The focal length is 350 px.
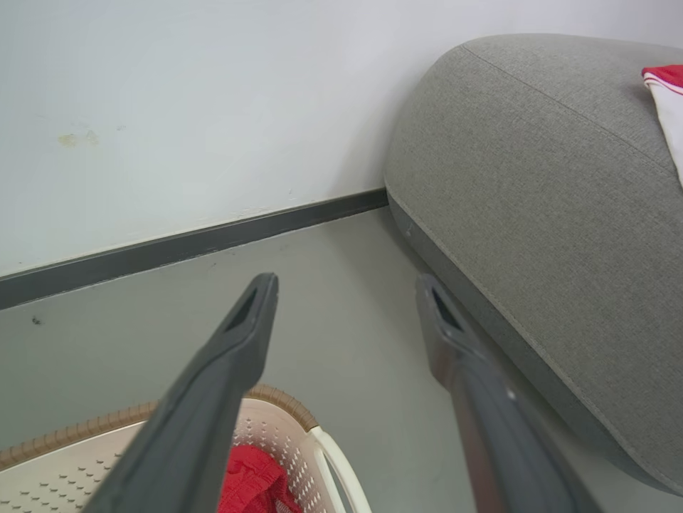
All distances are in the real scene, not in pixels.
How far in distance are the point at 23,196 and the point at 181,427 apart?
0.437 m

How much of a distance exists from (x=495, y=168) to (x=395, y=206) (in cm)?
19.6

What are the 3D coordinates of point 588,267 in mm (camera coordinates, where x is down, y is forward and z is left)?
(10, 322, -238)

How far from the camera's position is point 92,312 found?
1.441 ft

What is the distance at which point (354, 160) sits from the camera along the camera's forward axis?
57.6 cm

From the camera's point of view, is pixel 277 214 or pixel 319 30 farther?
pixel 277 214

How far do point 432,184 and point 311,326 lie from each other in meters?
0.258

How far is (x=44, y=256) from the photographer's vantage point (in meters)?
0.412

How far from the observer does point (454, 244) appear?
458 mm

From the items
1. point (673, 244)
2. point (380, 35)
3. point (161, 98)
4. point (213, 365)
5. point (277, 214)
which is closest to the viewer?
point (213, 365)

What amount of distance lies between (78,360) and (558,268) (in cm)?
55.0

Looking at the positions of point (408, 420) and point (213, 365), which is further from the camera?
point (408, 420)

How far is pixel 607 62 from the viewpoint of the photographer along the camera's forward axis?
0.371 m

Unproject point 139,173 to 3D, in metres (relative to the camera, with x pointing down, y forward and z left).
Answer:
(-0.098, 0.407, 0.238)

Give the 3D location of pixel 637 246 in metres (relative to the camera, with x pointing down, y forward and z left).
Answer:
(-0.009, 0.288, -0.257)

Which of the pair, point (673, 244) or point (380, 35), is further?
point (380, 35)

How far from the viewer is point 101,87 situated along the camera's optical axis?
1.081 ft

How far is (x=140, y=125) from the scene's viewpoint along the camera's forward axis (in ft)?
1.217

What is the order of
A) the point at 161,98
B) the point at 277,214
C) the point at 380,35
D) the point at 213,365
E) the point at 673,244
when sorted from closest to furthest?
1. the point at 213,365
2. the point at 673,244
3. the point at 161,98
4. the point at 380,35
5. the point at 277,214

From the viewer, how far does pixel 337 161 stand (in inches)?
21.99

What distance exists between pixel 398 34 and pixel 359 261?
0.329 metres

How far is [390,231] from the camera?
0.652 meters

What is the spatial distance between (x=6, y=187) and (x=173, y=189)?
165mm
